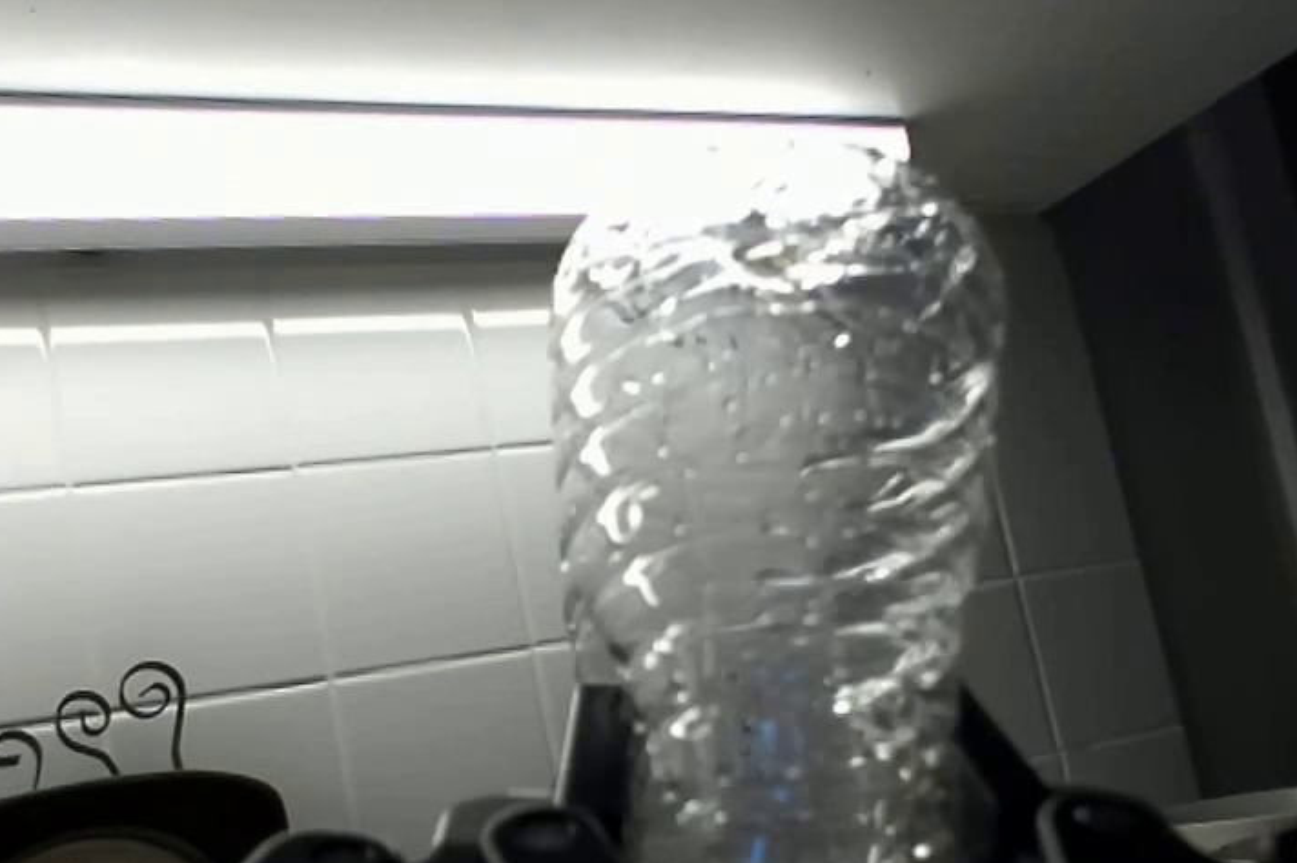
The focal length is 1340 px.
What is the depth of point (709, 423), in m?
0.145
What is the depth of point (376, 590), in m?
0.728
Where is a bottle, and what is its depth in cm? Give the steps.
Location: (780, 304)
Edge pixels: (567, 597), (961, 602)
Span in the image = √((961 − 567)² + (602 − 597)²) = 394 px
Real span ≈ 4.4 cm
Distance from the camera = focal length × real span / span in the image = 1340 × 4.4 / 394 = 15.0 cm
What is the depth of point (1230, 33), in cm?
81.9
